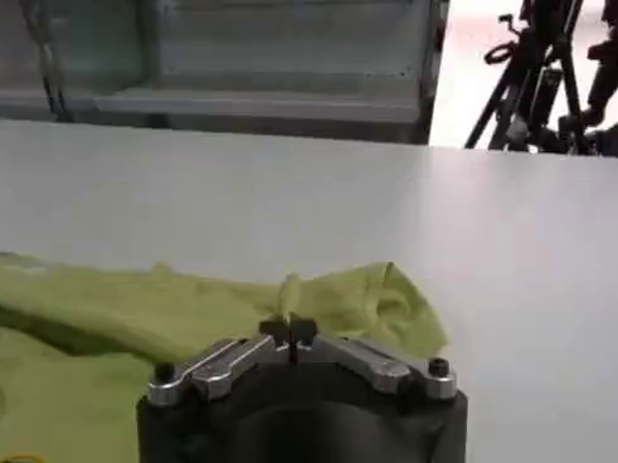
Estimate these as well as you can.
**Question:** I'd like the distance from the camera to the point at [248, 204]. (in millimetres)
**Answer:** 396mm

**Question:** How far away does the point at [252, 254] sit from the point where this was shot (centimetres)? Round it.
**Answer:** 32cm

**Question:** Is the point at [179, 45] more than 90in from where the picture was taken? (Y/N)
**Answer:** N

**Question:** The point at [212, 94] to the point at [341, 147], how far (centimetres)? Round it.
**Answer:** 74cm

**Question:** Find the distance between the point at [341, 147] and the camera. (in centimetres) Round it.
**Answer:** 55cm

